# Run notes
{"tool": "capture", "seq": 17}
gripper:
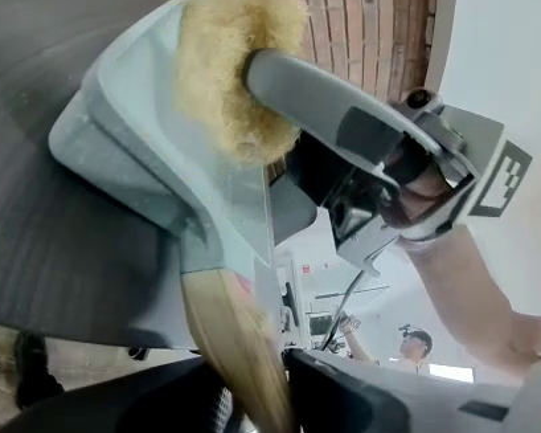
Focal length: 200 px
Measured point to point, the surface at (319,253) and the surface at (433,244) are 1.253 m apart.
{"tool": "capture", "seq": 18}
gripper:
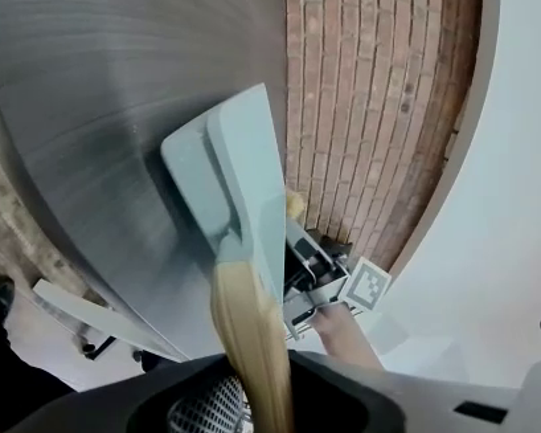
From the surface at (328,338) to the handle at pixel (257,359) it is 0.233 m.
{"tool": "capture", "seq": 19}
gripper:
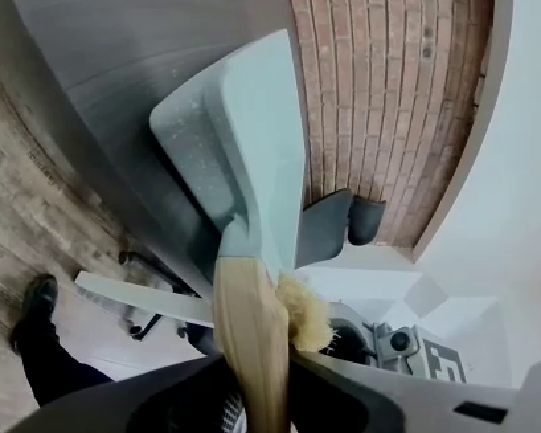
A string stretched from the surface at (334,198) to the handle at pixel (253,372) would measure 0.836 m.
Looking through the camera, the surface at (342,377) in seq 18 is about 0.055 m away.
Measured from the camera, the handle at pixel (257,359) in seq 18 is 0.069 m away.
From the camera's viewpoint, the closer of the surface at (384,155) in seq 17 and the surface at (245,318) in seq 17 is the surface at (245,318) in seq 17.
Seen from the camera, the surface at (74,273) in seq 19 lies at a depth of 0.522 m.
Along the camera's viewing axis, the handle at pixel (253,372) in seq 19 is 0.063 m out.
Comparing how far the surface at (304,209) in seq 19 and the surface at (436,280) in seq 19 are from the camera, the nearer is the surface at (304,209) in seq 19.
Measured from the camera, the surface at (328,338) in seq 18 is 0.250 m away.
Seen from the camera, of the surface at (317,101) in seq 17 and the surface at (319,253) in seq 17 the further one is the surface at (319,253) in seq 17.
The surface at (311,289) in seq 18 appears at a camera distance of 0.242 m.
